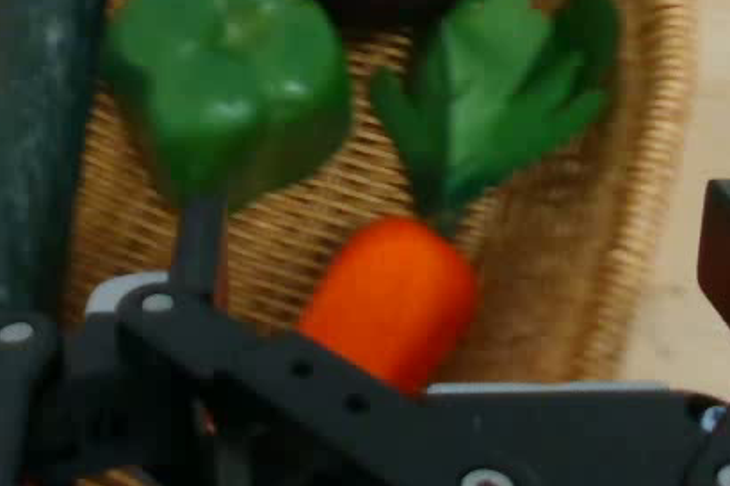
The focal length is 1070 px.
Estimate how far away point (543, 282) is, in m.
0.299
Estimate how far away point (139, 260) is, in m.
0.360
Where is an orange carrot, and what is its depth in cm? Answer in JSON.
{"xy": [394, 299], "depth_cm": 29.3}
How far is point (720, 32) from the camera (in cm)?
35.7
